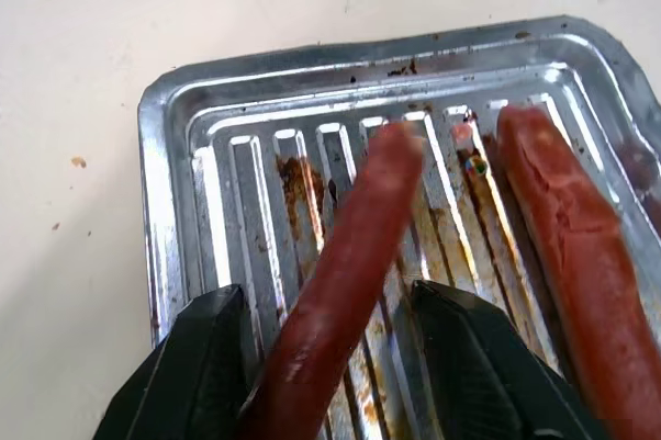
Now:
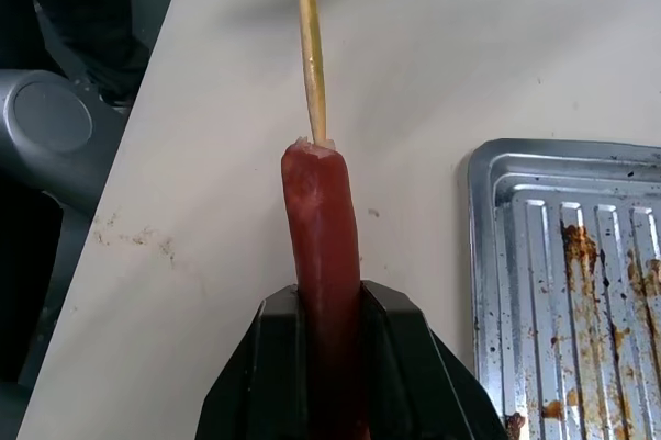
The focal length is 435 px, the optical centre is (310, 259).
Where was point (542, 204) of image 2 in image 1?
[252, 140]
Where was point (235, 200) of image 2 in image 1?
out of view
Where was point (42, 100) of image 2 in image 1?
out of view
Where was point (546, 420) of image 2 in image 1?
hidden
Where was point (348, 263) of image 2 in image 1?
moved
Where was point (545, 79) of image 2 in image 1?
out of view
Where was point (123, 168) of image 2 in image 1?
out of view
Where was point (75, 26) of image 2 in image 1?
out of view
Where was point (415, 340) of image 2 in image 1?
on the gripper
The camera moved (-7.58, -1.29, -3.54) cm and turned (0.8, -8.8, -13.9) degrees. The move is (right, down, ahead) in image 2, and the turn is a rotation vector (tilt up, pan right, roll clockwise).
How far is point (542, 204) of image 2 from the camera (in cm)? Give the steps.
In image 1: (252, 140)
Lens distortion: small
With the camera's turn undone = (252, 140) rotated by (-0.8, 8.8, 13.9) degrees = (348, 145)
Shift in x = 348 - 542 = -194 px
Pixels from centre = 348 - 310 = 38 px
Depth = (focal length * move right - pixels from centre * move ahead) / shift = (435 * (-7.58) - 38 * (-3.54)) / (-194) = (-3297.3 - (-134.52)) / (-194) = -3162.78 / (-194) = 16.3 cm
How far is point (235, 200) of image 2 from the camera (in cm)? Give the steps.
In image 1: out of view, so can't triangulate
Depth ≈ 17.0 cm
